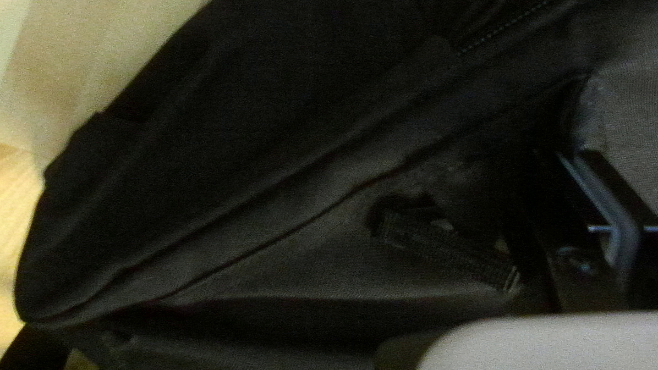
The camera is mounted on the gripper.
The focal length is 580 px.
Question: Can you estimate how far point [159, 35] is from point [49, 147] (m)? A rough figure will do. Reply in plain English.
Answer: Looks like 0.07 m.

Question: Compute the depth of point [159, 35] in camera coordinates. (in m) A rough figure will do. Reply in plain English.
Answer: Approximately 0.24 m.

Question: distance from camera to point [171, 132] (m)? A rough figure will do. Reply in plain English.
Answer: Its depth is about 0.20 m.

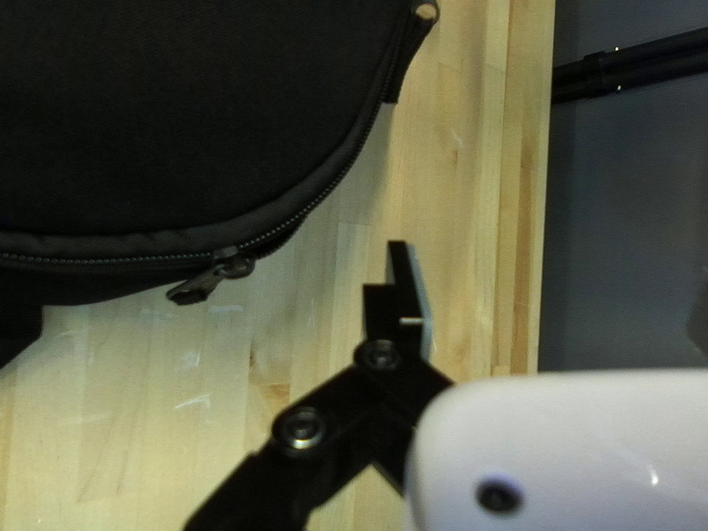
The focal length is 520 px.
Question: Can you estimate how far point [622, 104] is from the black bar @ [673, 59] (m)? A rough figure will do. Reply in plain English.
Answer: Looks like 0.06 m.

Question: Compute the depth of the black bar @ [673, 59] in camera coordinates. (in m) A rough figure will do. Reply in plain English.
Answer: Approximately 0.52 m.

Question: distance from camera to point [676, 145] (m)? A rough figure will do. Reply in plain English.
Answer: Its depth is about 0.52 m.

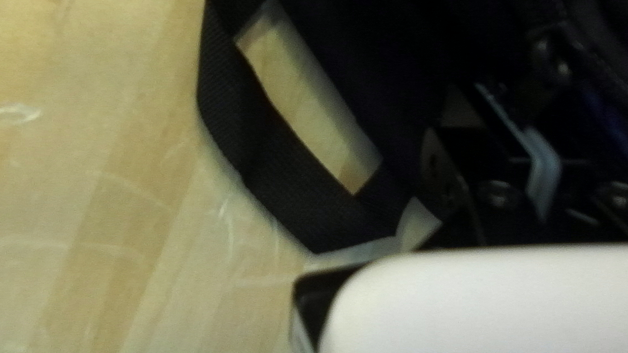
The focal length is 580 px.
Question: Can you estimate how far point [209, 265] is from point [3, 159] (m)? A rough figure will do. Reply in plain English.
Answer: Looks like 0.08 m.

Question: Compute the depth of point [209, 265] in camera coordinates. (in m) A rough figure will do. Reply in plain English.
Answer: Approximately 0.20 m.

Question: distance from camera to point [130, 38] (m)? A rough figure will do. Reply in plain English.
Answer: Its depth is about 0.17 m.

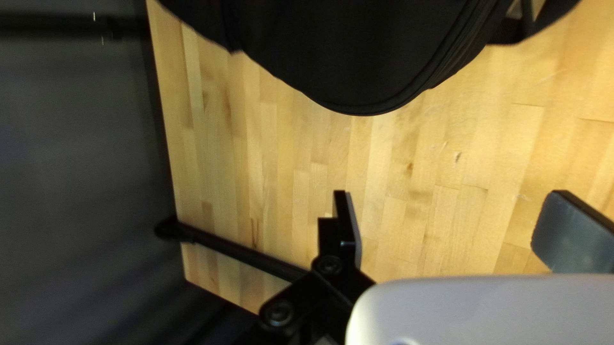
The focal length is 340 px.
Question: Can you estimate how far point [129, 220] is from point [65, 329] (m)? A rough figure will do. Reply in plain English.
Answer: Looks like 0.24 m.

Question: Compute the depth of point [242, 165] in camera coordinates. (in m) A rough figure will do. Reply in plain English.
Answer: Approximately 0.54 m.

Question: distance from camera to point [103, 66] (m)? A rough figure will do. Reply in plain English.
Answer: Its depth is about 0.62 m.

